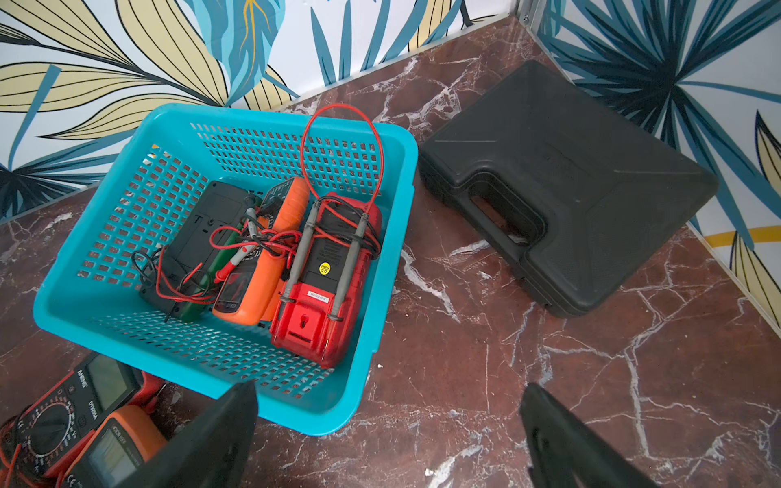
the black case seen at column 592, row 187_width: 9 in
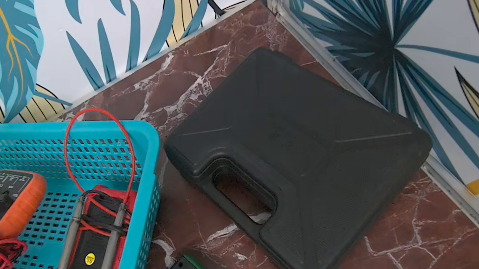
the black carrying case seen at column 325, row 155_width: 9 in
